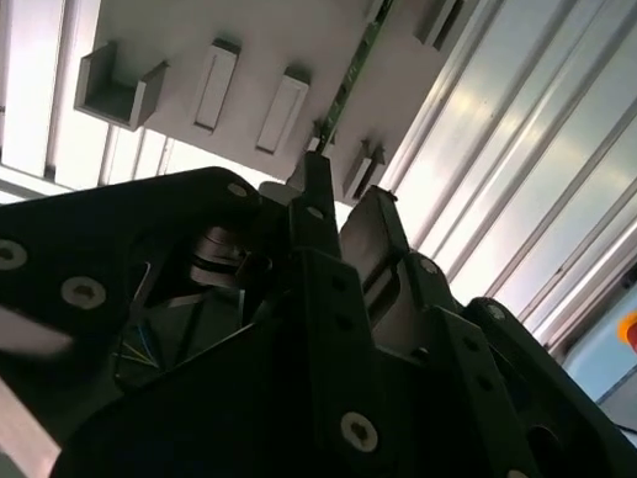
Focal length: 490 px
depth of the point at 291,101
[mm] The camera is 305 mm from the point at 291,101.
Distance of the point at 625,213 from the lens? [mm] Approximately 361 mm.
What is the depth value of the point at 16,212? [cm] 7.9 cm, roughly.
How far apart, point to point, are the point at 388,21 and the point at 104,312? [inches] My estimate is 10.5 in.
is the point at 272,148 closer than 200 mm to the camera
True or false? False.
